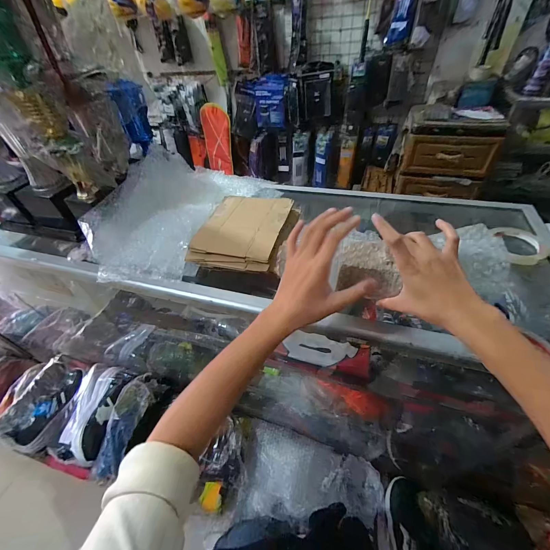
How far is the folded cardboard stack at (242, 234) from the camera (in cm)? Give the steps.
Endpoints: (185, 258), (299, 211)
True size: about 25.5 cm
Size in the image = sqrt((299 - 185)^2 + (258 - 211)^2) = 123 px
Focal length: about 270 px
Distance = focal length * true size / size in the image = 270 * 25.5 / 123 = 56.0 cm
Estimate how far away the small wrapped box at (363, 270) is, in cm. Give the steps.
Endpoints: (336, 283), (401, 283)
True size: about 9.4 cm
Size in the image = 401 - 336 = 65 px
Distance = focal length * true size / size in the image = 270 * 9.4 / 65 = 39.0 cm
